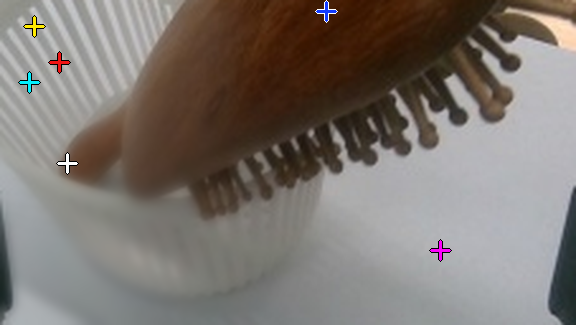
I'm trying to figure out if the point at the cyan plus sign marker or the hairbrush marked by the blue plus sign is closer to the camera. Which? hairbrush marked by the blue plus sign
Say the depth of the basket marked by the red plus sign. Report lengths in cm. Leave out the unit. 23.3
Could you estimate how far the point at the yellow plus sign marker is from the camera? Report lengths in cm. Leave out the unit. 21.3
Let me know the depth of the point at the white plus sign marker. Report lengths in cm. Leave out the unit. 23.0
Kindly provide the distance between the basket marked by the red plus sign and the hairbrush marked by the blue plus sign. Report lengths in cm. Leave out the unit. 18.6
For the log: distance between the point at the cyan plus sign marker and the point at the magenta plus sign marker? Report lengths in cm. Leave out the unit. 19.0
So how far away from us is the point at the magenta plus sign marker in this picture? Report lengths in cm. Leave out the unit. 24.9
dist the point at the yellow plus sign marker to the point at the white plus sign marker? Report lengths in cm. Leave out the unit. 5.8
